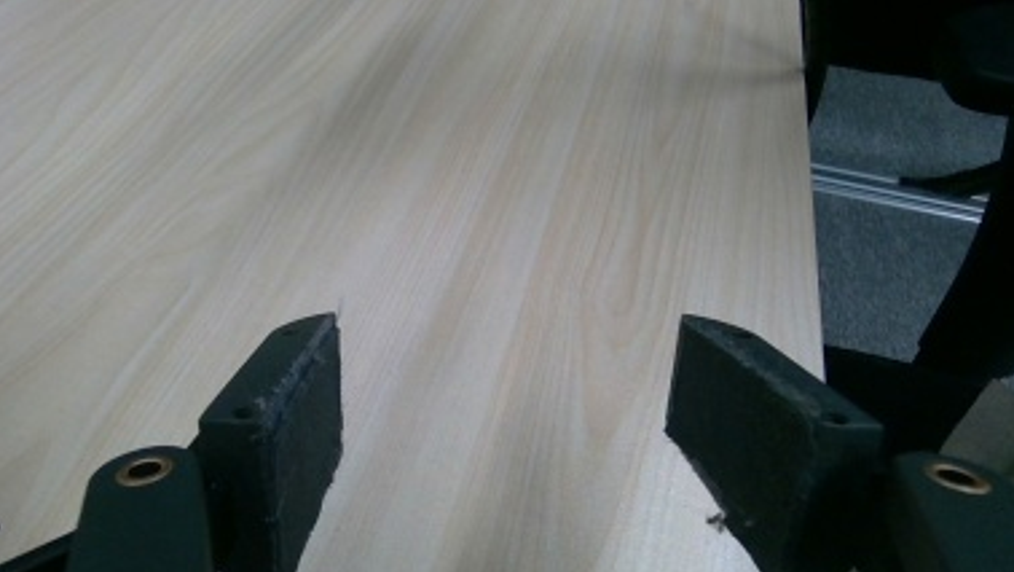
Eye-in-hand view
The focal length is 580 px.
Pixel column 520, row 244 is 0mm above the table.
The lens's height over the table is 171mm.
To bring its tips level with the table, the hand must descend 76mm.
